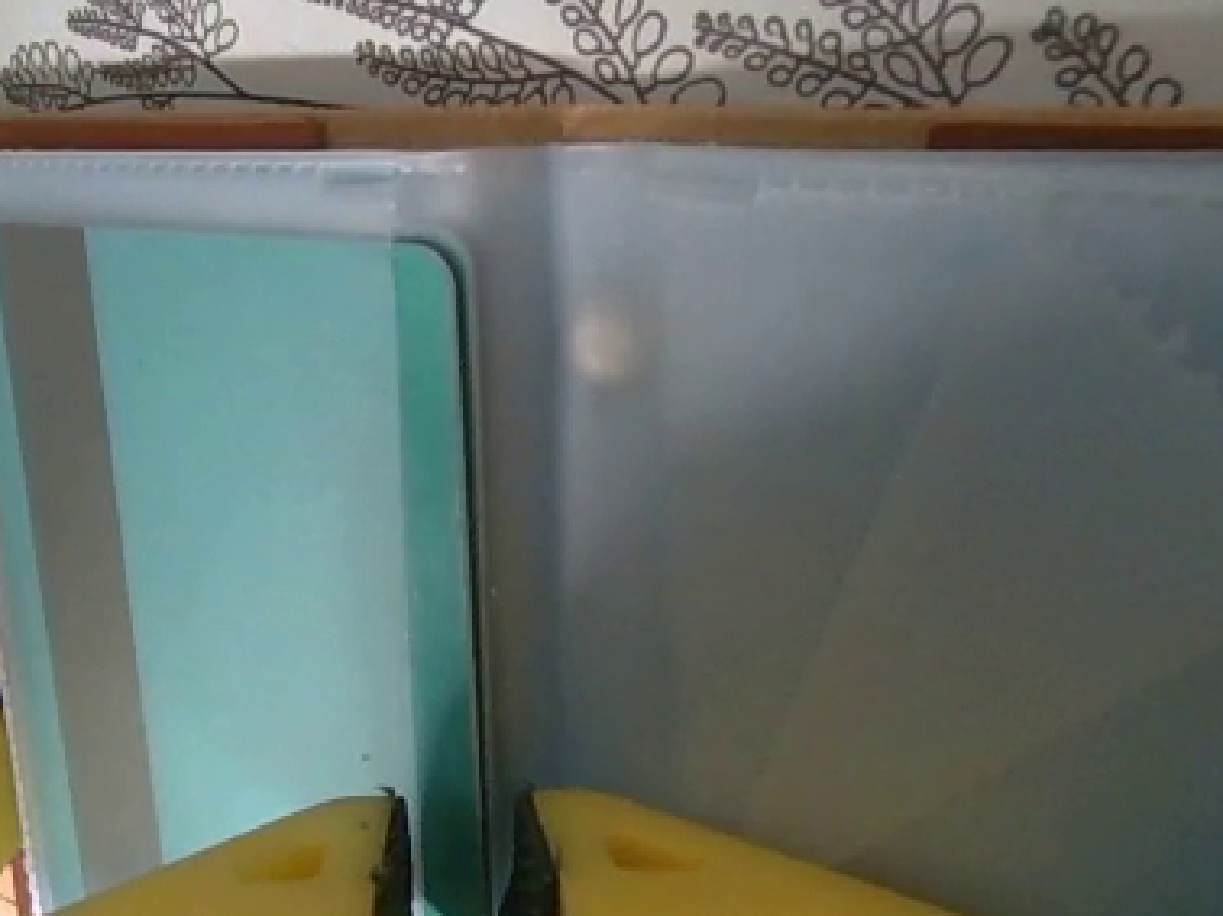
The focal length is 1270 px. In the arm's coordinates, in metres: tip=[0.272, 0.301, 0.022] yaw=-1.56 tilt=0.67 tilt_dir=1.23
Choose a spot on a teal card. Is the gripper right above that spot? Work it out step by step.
Teal card: at (257, 568)
Where the gripper would land: (469, 848)
Error right in the image ≈ -0.021 m
Error up in the image ≈ 0.017 m
Image right, in the arm's axes = (cos(yaw), sin(yaw)) = (cos(-1.56), sin(-1.56)) = (0.011, -1.000)
Image up, in the arm's axes = (-sin(yaw), cos(yaw)) = (1.000, 0.011)
Move = error right * image right + error up * image up = -0.021 * (0.011, -1.000) + 0.017 * (1.000, 0.011) = (0.017, 0.021) m
Goal = tip + move = (0.272, 0.301) + (0.017, 0.021) = (0.289, 0.322) m
Distance to move = sqrt(0.017^2 + 0.021^2) = 0.027 m
Lined up (within 0.02 m)? 0.027 >= 0.02, so no
